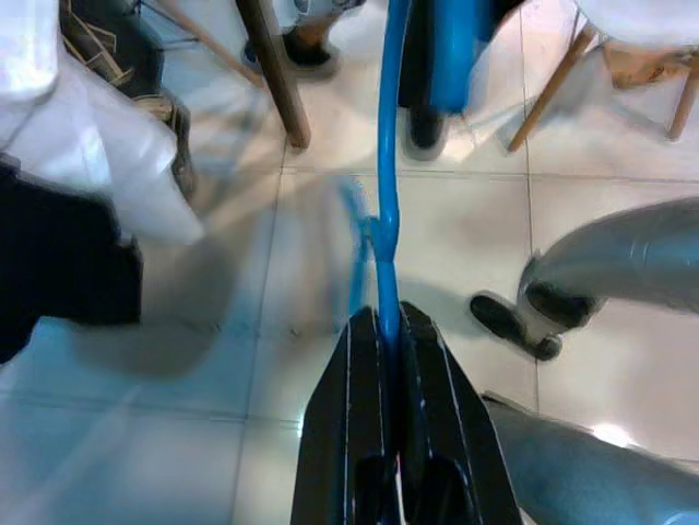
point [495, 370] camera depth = 82 cm
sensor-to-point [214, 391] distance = 87 cm
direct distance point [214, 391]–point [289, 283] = 25 cm
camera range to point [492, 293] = 86 cm
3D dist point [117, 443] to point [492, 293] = 78 cm
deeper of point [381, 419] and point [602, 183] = point [602, 183]
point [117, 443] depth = 85 cm
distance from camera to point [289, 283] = 92 cm
